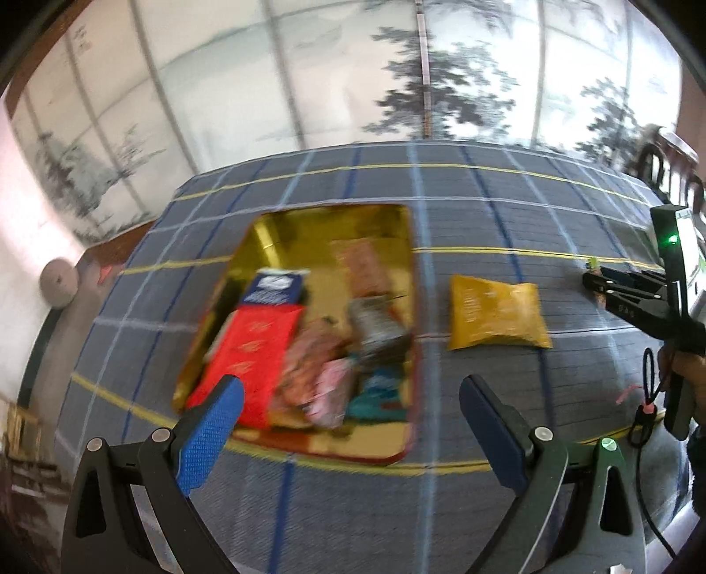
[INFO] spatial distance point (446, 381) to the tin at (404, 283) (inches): 4.2
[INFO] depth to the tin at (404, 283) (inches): 10.5
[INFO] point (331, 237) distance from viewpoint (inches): 12.3
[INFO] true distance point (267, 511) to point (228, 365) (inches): 4.7
